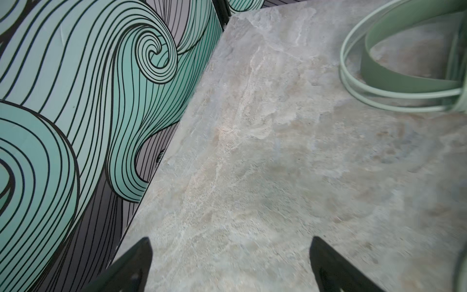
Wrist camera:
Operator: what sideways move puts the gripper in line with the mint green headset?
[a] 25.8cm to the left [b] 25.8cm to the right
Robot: [b] 25.8cm to the right
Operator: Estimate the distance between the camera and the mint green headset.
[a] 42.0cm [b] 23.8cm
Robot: [b] 23.8cm
